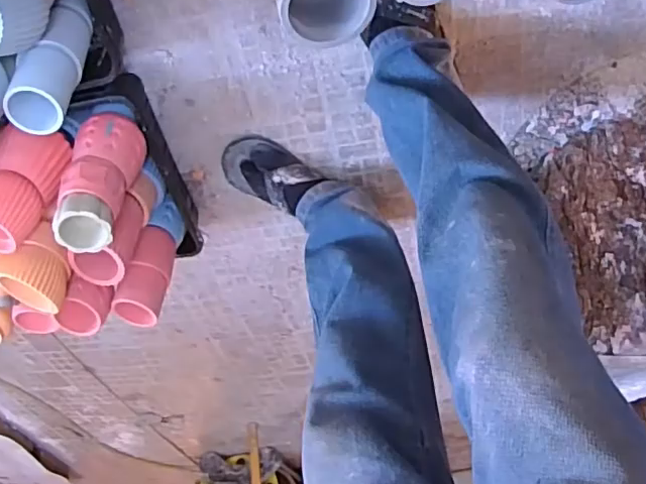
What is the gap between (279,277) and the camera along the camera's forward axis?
122.6 cm

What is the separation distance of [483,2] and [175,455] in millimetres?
1778

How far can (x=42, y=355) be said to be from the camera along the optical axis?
1460 millimetres

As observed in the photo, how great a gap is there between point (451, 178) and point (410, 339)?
24.6 centimetres

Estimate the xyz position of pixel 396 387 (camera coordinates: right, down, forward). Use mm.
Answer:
(80, 167, 692)

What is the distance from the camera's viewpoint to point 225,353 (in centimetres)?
144.2

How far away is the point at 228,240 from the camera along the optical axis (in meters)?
1.135

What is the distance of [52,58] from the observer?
630 mm

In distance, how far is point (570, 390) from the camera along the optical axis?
0.404 metres

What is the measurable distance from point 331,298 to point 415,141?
27.5cm

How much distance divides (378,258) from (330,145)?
21.7 cm

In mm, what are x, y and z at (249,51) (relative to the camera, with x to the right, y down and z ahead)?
(-106, -256, 814)

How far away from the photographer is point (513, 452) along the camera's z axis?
407mm

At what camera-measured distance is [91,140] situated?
75.9 centimetres

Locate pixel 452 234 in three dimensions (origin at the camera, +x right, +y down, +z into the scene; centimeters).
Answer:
(11.9, -0.7, 56.2)

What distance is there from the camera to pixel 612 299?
0.778 metres
